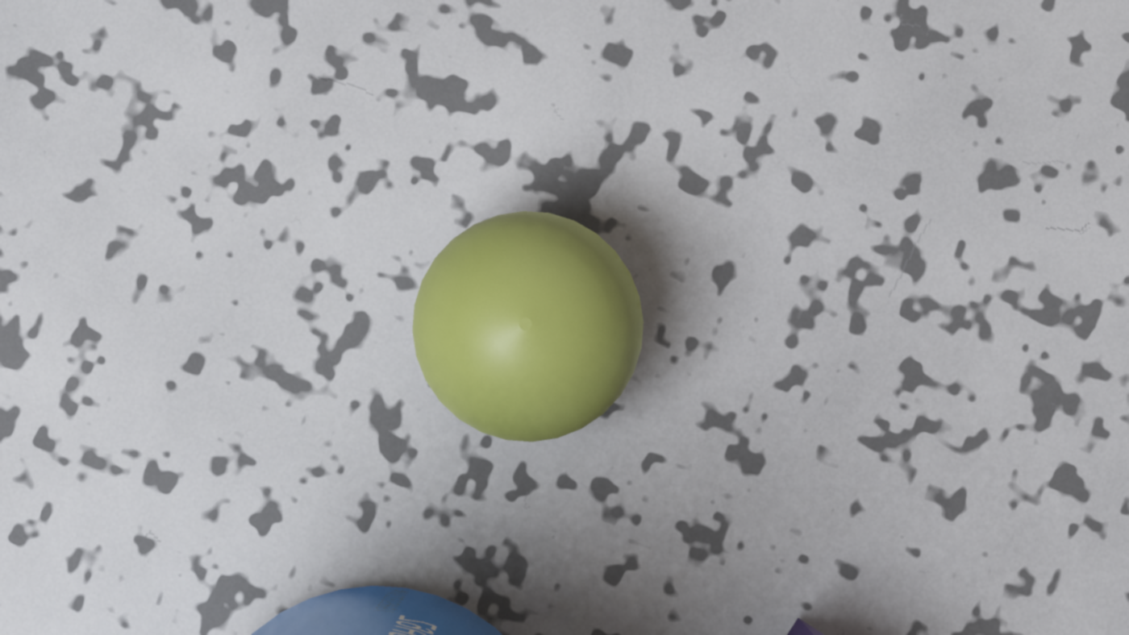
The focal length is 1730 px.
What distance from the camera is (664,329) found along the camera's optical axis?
336 mm

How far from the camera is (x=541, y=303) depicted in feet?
0.967

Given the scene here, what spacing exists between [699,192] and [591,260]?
0.143ft

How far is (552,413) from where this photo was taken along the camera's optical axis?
301mm

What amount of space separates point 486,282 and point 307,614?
2.58 inches

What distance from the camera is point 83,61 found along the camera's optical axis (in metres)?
0.338

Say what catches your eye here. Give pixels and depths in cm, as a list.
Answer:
- ball [527,326]: 29.4 cm

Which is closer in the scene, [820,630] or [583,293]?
[583,293]

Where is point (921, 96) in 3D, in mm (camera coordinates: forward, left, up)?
(337, -70, 43)

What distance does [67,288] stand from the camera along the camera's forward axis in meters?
0.336

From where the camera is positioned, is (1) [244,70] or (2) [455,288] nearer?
(2) [455,288]

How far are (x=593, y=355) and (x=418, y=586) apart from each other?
6.7 centimetres

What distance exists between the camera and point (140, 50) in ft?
1.108

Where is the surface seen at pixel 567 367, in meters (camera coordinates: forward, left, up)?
(0.297, 0.000, -0.009)

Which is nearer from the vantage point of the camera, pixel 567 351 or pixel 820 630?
pixel 567 351

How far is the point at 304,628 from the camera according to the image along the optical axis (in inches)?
11.03

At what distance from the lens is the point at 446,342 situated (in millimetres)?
300

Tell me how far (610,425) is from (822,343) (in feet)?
0.145
